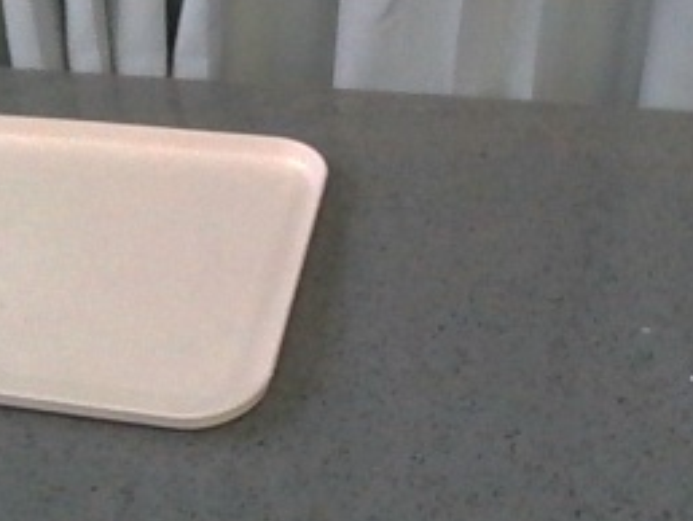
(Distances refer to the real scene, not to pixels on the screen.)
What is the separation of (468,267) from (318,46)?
224 millimetres

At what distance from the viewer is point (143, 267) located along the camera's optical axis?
52.3 cm

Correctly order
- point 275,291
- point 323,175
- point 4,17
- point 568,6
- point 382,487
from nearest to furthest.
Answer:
point 382,487 → point 275,291 → point 323,175 → point 568,6 → point 4,17

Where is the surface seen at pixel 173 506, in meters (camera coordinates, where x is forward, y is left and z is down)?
(0.403, 0.065, 0.092)

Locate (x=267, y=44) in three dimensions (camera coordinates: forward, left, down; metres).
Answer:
(0.688, 0.052, -0.141)

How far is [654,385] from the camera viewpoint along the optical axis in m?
0.464

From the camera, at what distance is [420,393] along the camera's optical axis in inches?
17.92

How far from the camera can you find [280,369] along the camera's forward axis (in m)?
0.466

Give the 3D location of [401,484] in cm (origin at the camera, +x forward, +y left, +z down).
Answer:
(41.5, -2.0, 8.5)

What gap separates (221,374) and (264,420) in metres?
0.033

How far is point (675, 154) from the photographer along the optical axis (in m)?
0.630

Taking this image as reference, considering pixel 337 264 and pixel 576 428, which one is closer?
pixel 576 428

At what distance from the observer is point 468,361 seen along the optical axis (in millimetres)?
474

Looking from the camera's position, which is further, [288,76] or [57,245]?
[288,76]

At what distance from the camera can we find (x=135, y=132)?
615 mm

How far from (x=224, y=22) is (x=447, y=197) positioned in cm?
19.7

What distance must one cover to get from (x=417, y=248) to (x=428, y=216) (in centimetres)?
3.3

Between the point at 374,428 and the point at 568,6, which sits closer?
the point at 374,428

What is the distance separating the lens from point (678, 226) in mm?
565

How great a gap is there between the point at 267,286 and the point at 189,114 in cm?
18.8

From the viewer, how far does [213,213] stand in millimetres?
565

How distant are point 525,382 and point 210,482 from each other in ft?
0.463

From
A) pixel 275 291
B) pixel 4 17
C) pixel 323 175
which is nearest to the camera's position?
pixel 275 291
